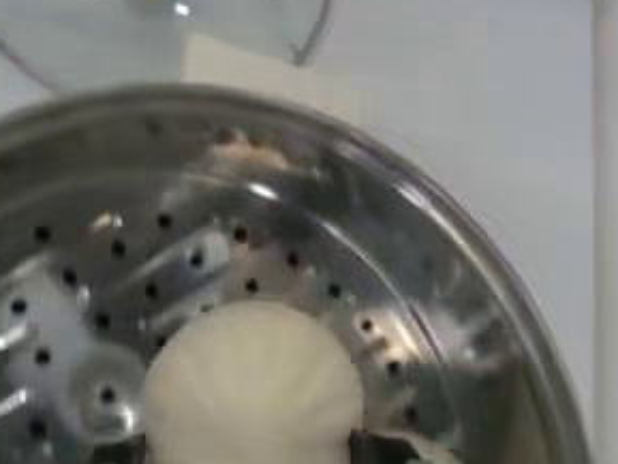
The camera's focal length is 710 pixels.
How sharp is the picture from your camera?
Blurry and low in detail
What distance separates the held bun located at (249,405) from point (202,60)? Use centimetres. Just the number.
14.3
Can you tell how far point (202,60) is from the camera? Use centimetres. Just the number.
29.1
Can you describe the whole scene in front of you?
I see a pale, rounded, bun-like object between dark gripper fingers, over a shiny round metal steamer with a perforated base. Behind the steamer is part of a clear glass lid, and the surface around it is white.
Which has more distance from the camera: point (379,112) or the held bun located at (249,405)?
point (379,112)
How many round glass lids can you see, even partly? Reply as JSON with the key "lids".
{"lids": 1}
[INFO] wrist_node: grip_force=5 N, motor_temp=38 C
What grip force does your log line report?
The log line reports a grip force of 5 N.
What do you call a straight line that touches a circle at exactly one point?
A tangent
